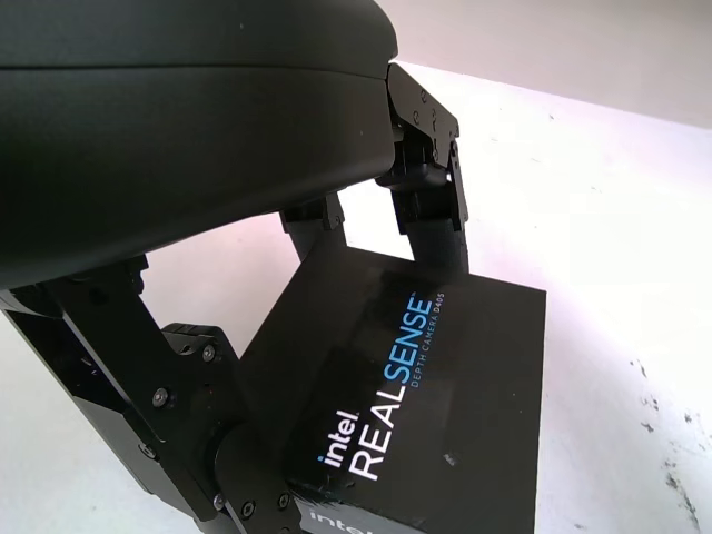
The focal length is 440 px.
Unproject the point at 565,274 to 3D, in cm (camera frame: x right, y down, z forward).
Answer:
(18.0, 1.0, 37.2)

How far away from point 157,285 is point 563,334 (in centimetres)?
28.9

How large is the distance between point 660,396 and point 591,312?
0.245ft

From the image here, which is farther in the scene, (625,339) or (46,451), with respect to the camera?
(625,339)

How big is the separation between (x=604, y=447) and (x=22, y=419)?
31.7cm

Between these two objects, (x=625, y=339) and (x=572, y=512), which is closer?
(x=572, y=512)

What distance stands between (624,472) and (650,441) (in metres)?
0.035

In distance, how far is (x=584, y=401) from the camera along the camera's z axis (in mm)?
288

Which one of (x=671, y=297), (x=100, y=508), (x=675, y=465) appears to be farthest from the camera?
(x=671, y=297)

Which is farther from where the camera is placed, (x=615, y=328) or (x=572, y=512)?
(x=615, y=328)

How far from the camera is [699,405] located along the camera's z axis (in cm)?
30.3

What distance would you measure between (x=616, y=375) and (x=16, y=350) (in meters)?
0.372

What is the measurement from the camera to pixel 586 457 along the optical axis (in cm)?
25.9

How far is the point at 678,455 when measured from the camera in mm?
273

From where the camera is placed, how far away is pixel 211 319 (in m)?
0.266

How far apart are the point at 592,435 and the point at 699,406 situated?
0.321ft

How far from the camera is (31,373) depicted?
214 mm

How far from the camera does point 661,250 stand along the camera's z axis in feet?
1.358

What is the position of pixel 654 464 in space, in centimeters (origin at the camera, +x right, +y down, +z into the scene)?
(18.4, 12.4, 26.6)

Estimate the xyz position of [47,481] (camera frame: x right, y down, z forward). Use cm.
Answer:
(-13.0, 9.2, 18.3)

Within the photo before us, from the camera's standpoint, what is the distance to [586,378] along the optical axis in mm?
302

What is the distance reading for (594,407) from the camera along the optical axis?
286 mm

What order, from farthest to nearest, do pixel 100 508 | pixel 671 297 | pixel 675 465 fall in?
pixel 671 297
pixel 675 465
pixel 100 508
